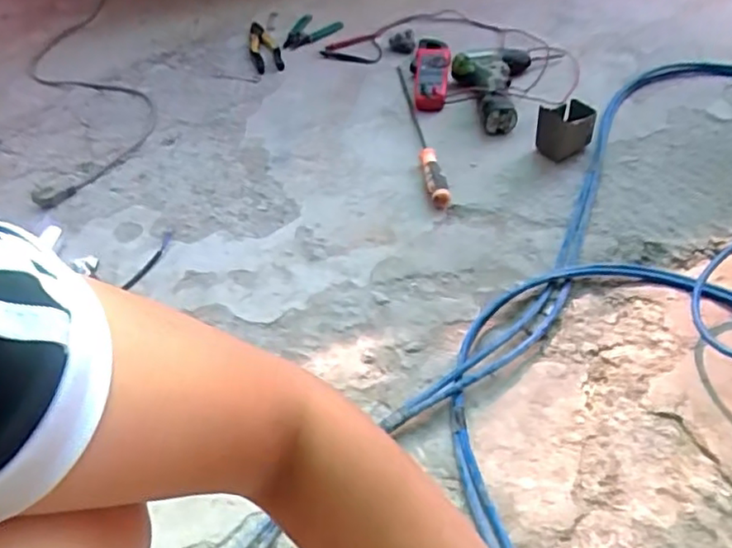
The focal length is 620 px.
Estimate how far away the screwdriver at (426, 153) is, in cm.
97.6
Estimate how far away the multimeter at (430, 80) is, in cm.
107.7
